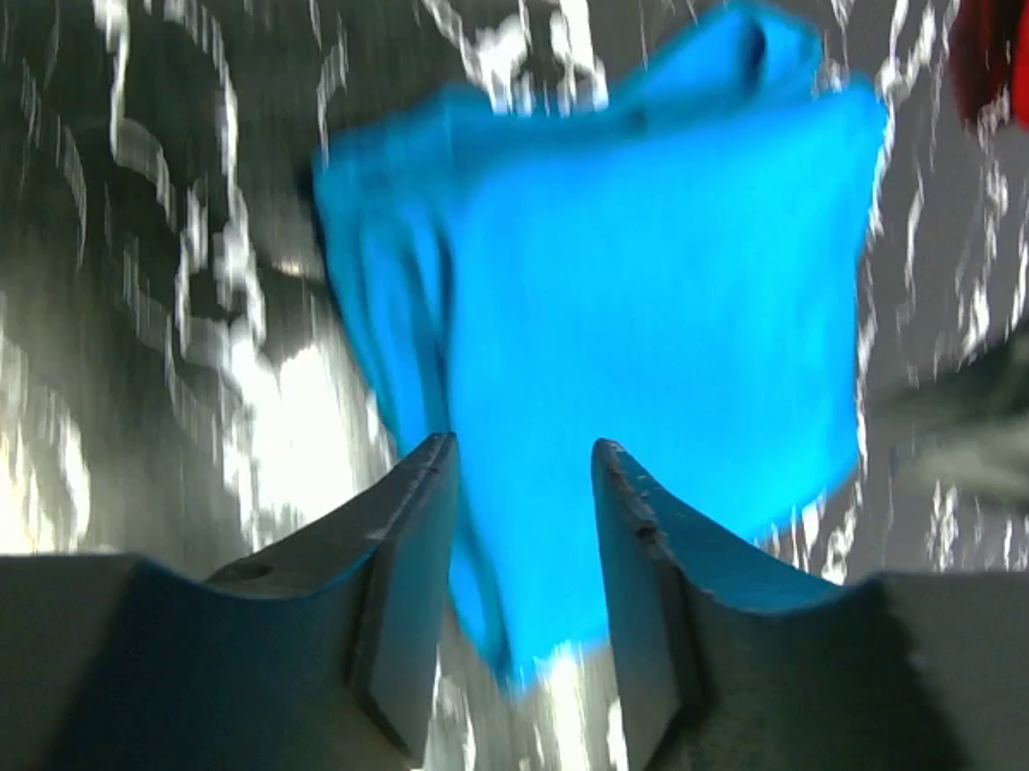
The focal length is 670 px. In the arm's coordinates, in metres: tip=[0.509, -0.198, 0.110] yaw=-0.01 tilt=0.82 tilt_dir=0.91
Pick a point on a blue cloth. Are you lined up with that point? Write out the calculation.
Blue cloth: at (627, 272)
Spot straight below the gripper: (393, 374)
Offset right in the picture ~ 0.080 m
Offset up in the picture ~ 0.030 m
Picture right, in the arm's axes = (cos(yaw), sin(yaw)) = (cos(-0.01), sin(-0.01)) = (1.000, -0.010)
Picture up, in the arm's axes = (-sin(yaw), cos(yaw)) = (0.010, 1.000)
Move = offset right * picture right + offset up * picture up = 0.080 * (1.000, -0.010) + 0.030 * (0.010, 1.000) = (0.080, 0.029) m
Goal = tip + move = (0.509, -0.198) + (0.080, 0.029) = (0.589, -0.169) m
Length of the move = sqrt(0.080**2 + 0.029**2) = 0.085 m
Lined up (within 0.02 m)? 0.085 >= 0.02, so no
